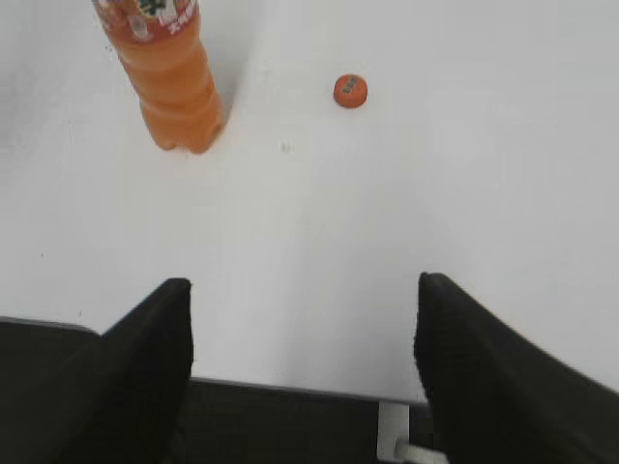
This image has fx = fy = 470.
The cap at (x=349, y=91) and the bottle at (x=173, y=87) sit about 15.2 cm from each other.
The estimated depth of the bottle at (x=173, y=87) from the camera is 31.4 cm.
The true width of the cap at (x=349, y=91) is 2.9 cm.
